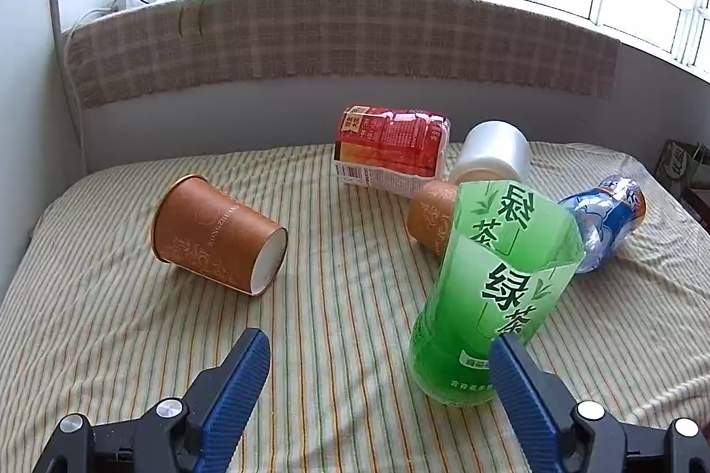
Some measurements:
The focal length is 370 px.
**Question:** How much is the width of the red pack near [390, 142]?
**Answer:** 9.6 cm

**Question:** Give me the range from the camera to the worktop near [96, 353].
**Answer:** 19.1 cm

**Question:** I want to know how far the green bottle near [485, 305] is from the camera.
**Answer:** 13.8 cm

